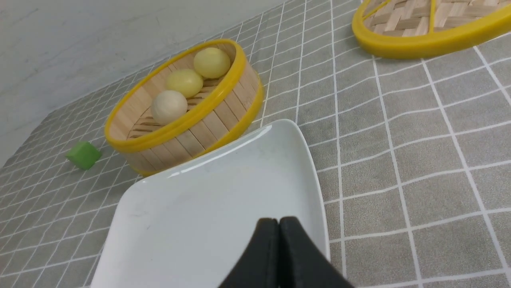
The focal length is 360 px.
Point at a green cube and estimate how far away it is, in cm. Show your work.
Position in the image: (84, 154)
Edge pixels: (75, 164), (92, 145)
Apparent size = sqrt((92 - 75)**2 + (164 - 145)**2) = 25 px
Actual size ~ 4.2 cm
Depth = focal length * actual size / apparent size = 360 * 4.2 / 25 = 60.5 cm
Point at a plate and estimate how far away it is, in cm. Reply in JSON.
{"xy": [189, 212], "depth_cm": 39.3}
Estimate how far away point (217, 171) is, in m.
0.416
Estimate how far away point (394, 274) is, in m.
0.243
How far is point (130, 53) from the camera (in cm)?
93.5
